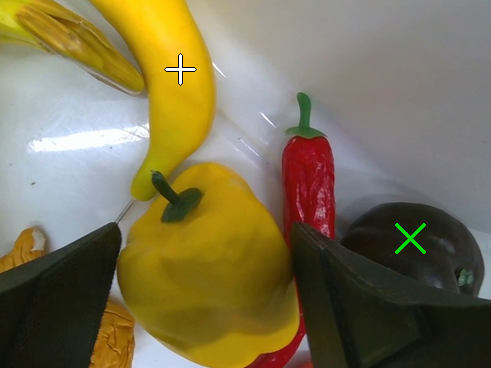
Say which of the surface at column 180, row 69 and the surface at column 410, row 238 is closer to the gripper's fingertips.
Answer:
My pick is the surface at column 180, row 69.
